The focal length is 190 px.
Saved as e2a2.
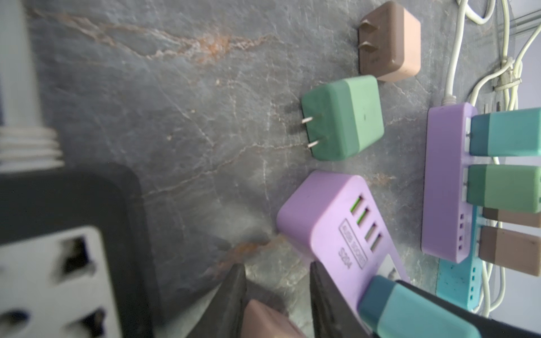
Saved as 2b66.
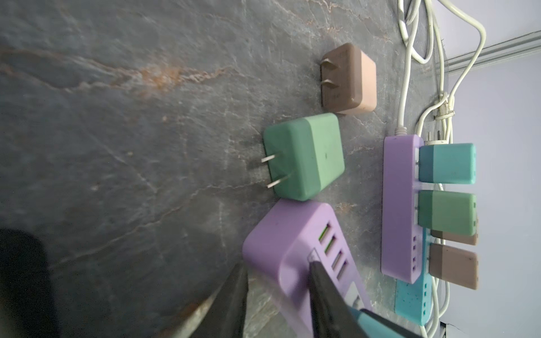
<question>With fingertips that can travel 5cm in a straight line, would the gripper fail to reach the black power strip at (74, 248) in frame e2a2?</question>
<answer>Yes</answer>
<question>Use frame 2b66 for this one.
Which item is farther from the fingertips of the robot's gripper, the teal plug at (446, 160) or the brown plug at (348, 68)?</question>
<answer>teal plug</answer>
